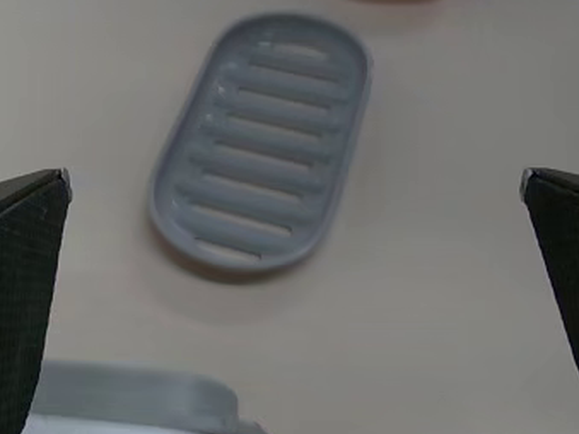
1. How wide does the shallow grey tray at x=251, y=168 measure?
About 6.1 cm
